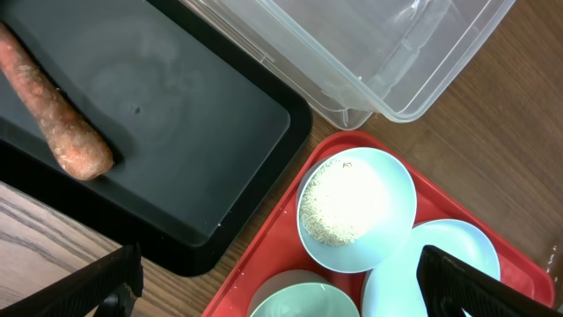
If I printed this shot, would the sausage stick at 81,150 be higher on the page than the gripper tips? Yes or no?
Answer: Yes.
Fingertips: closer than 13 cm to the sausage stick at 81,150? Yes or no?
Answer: No.
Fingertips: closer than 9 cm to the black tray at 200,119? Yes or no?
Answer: No.
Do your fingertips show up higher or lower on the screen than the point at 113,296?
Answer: Higher.
